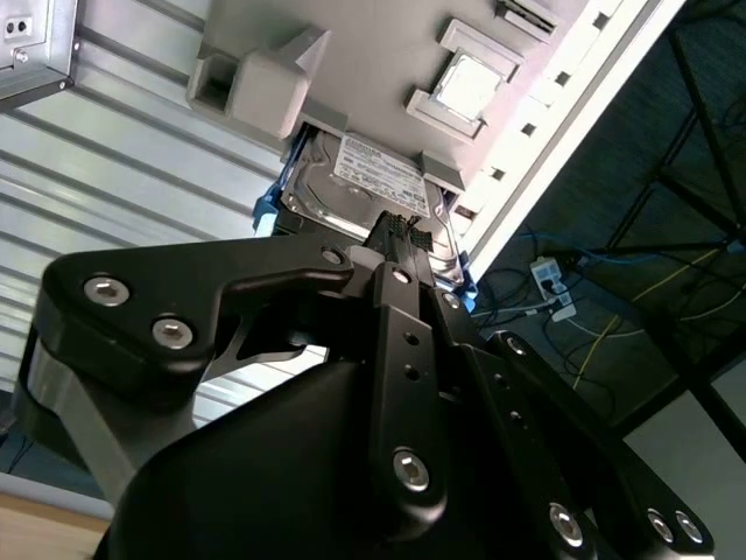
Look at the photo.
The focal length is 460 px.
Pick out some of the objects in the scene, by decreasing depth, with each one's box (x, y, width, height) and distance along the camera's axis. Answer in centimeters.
1. white power strip: [530, 257, 47, 65], 131.2 cm
2. metal bracket box: [0, 0, 78, 112], 29.6 cm
3. blue cable: [253, 124, 58, 113], 20.4 cm

